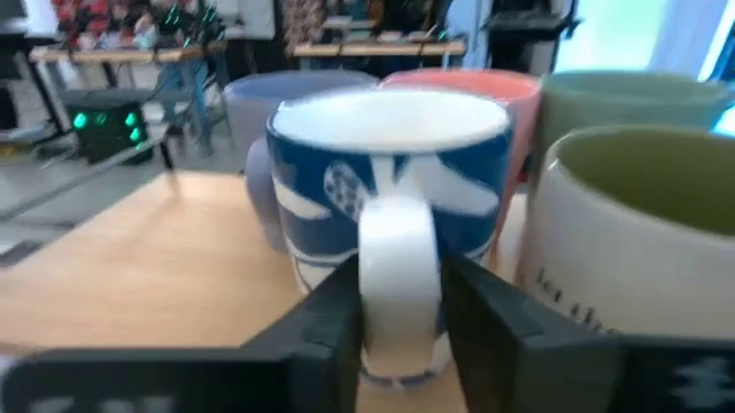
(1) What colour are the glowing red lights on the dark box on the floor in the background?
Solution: They're green, not red.
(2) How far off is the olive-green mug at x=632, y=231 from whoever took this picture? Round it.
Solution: 10 cm.
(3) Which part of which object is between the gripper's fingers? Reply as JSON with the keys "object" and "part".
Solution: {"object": "blue and white patterned mug", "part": "handle"}
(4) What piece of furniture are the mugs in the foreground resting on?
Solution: A light wooden table
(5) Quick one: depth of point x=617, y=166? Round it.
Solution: 16 cm.
